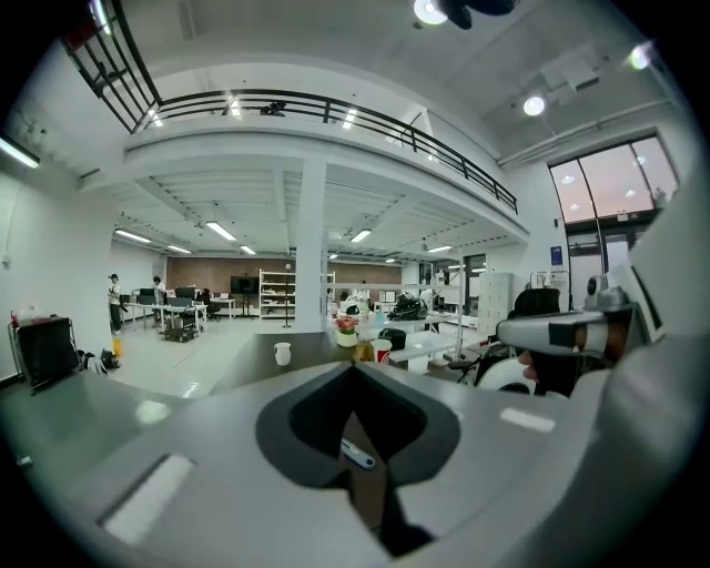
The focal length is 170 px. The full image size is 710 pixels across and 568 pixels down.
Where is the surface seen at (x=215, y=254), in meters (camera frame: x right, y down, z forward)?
(-4.586, -1.001, 4.658)

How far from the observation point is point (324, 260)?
1420 millimetres

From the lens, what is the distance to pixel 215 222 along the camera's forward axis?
2.242m

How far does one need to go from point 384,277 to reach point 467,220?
9.281 ft

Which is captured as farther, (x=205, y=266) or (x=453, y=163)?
(x=205, y=266)

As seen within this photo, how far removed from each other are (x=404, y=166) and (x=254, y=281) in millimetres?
5337

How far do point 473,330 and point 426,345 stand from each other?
393.9 cm

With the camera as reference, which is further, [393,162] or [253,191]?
[253,191]

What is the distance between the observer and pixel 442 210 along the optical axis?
106.74 inches

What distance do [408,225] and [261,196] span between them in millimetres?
3007

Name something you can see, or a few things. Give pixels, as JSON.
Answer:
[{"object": "knife", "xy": [357, 454]}]

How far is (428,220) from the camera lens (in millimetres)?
3207

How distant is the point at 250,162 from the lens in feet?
4.003

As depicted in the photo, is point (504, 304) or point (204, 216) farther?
point (504, 304)

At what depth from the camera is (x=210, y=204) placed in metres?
2.238

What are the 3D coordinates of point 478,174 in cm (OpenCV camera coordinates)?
(254.2, -222.7, 256.5)

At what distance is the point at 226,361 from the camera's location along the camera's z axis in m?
2.304

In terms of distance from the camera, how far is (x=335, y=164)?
1.385 m
